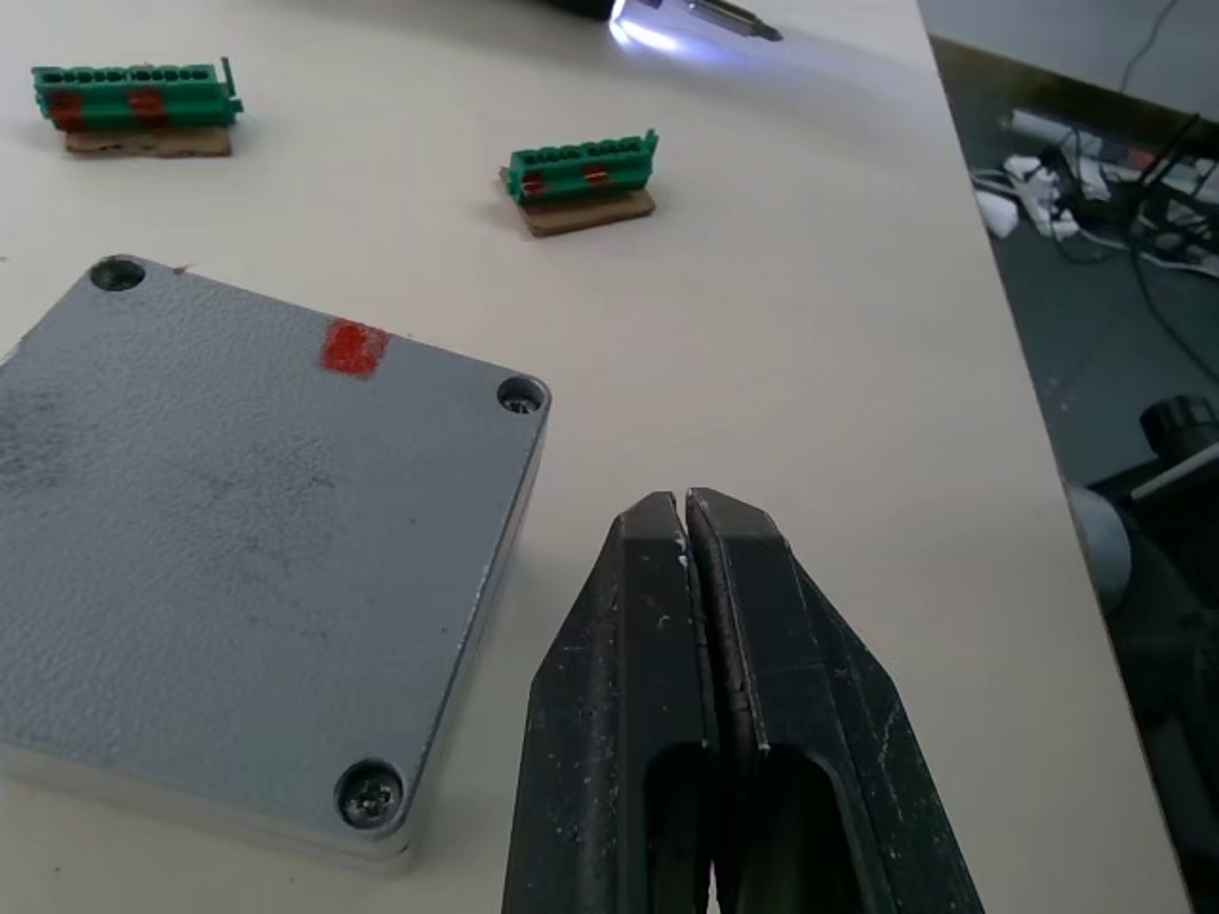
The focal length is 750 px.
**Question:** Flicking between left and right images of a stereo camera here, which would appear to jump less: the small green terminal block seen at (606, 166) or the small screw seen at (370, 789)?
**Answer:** the small green terminal block

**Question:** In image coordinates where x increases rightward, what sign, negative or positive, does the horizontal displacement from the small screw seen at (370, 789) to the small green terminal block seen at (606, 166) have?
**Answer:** positive

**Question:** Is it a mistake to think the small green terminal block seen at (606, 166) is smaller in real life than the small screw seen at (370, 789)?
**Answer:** yes

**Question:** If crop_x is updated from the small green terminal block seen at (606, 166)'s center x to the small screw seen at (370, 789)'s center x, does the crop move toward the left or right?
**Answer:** left

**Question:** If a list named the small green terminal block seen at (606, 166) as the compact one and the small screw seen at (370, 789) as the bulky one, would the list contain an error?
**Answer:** yes

